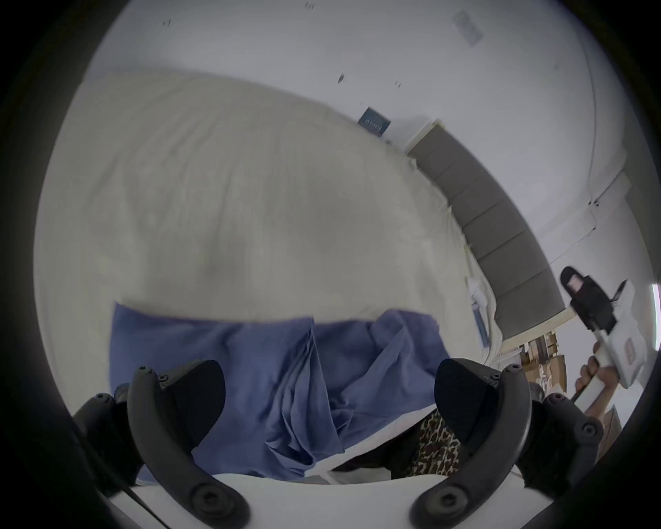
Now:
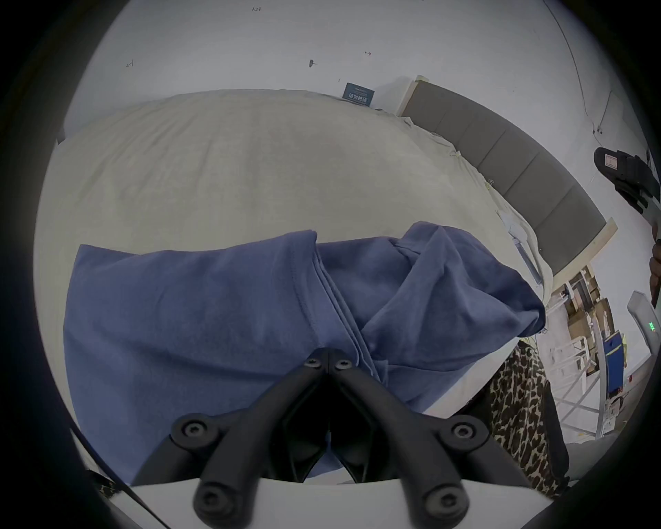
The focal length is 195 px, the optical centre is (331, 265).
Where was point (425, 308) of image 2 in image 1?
[376, 380]
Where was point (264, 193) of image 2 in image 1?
[276, 258]
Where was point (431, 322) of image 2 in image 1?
[378, 388]
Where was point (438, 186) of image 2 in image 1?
[419, 253]
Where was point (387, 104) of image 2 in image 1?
[398, 138]
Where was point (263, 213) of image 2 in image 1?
[275, 282]
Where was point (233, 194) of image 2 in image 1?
[250, 255]
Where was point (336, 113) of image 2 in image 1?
[350, 150]
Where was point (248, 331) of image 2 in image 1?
[264, 383]
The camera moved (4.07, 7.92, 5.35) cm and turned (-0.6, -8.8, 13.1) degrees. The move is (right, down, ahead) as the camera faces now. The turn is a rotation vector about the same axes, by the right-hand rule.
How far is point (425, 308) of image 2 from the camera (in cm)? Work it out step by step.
Same point in image 1: (376, 380)
Lens distortion: too large to triangulate
Depth by eye ≈ 12.8 cm
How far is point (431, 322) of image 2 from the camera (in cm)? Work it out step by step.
Same point in image 1: (378, 388)
Lens distortion: too large to triangulate
Depth by eye ≈ 12.7 cm
